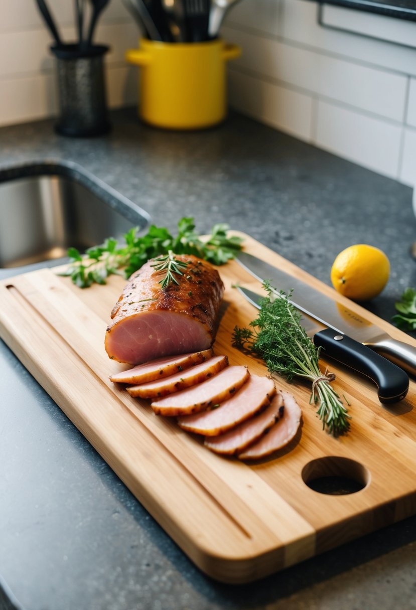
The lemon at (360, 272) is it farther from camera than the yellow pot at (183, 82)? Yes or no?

no

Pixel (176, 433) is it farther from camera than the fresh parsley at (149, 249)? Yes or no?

no

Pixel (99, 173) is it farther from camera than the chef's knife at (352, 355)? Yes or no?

yes

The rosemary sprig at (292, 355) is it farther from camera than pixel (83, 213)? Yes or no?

no

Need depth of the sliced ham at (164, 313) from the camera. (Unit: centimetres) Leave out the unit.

102.5

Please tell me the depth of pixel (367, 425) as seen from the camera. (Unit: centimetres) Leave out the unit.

96.5

